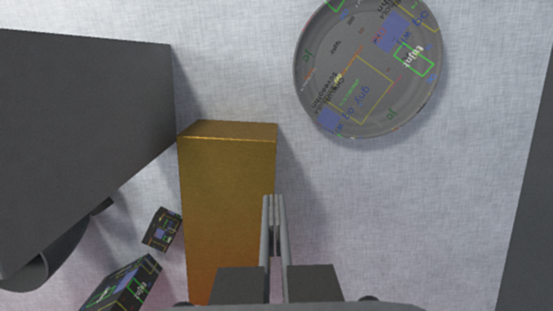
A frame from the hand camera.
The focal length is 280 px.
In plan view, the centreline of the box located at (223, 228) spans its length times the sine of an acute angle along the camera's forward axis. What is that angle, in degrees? Roughly 87°.
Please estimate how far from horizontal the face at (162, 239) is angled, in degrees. Roughly 0°.
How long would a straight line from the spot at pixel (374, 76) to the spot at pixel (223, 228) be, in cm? Roughly 24.7 centimeters.
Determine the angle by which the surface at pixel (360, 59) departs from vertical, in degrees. Roughly 90°.
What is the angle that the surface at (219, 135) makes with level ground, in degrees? Roughly 88°.
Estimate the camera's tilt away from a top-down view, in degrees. Roughly 20°.
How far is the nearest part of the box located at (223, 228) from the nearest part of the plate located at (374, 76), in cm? Roughly 3.7 centimeters.
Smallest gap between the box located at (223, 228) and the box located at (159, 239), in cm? Roughly 2.6 centimeters.
